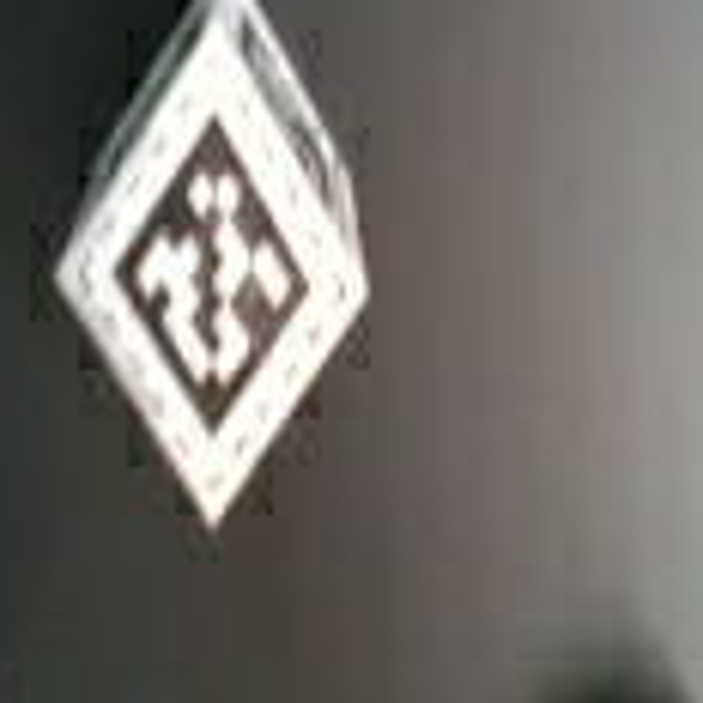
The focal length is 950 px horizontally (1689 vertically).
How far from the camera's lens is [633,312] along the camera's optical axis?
6.73 inches

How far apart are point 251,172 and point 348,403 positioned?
0.047m

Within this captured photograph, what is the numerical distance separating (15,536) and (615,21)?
0.116 m

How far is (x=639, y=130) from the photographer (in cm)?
16.4

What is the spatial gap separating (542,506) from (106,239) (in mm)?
87

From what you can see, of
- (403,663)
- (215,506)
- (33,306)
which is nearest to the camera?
(215,506)

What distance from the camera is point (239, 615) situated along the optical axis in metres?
0.178

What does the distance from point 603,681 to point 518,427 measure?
1.40 inches

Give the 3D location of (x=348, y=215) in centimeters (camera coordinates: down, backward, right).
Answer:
(-1.2, -15.1, 0.0)

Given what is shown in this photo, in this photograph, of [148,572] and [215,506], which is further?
[148,572]

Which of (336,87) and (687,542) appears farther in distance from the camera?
(687,542)

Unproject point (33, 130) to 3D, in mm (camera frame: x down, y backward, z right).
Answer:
(-20, -156, -52)

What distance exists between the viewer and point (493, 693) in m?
0.186

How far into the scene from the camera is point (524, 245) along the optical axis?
6.56 inches

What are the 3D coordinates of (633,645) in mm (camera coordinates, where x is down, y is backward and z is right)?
(31, -186, 54)

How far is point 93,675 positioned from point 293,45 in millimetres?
76

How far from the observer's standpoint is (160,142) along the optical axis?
12.8 centimetres

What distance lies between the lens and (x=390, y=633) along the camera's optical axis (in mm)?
181

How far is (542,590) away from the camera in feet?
0.596

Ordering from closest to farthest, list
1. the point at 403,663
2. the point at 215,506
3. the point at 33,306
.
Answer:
the point at 215,506 < the point at 33,306 < the point at 403,663

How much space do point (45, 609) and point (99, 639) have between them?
0.034ft

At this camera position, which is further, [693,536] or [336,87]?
[693,536]

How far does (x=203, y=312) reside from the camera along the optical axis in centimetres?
13.4
